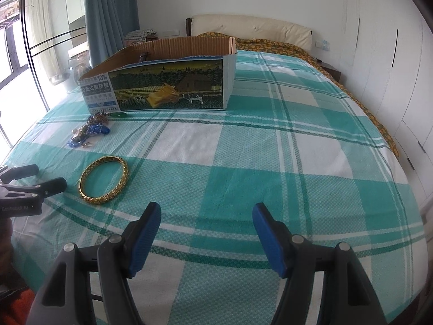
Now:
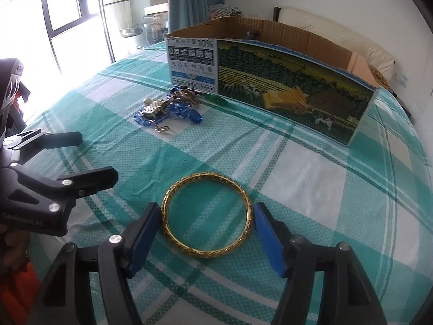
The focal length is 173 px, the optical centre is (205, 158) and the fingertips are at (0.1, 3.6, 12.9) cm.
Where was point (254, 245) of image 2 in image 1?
[133, 187]
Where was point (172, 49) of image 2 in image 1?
[84, 88]
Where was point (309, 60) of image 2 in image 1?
[164, 62]
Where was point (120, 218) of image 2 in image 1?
[66, 202]
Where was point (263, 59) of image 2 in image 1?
[137, 74]
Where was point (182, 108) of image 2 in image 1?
[95, 127]
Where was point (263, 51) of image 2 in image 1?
[135, 69]
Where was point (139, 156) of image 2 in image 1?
[73, 165]
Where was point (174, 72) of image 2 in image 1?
[90, 105]
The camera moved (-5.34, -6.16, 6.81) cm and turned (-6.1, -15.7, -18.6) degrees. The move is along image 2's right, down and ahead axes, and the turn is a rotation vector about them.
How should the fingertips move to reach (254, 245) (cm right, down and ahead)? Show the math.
Same point in image 1: (133, 187)
Lens distortion: too large to triangulate
Estimated depth ≈ 10.6 cm
Right of the camera ≈ 3.4 cm
Down from the camera ≈ 6.1 cm
Offset = (right, down, depth) - fingertips = (3.4, 6.1, 10.6) - (0.1, 3.6, 12.9) = (3.3, 2.5, -2.3) cm
Between the fingers? maybe
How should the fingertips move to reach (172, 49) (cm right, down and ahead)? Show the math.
Same point in image 1: (84, 88)
Lens distortion: too large to triangulate
Estimated depth ≈ 20.4 cm
Right of the camera ≈ -4.7 cm
Down from the camera ≈ -15.3 cm
Offset = (right, down, depth) - fingertips = (-4.7, -15.3, 20.4) - (0.1, 3.6, 12.9) = (-4.8, -18.9, 7.5) cm
Between the fingers? no
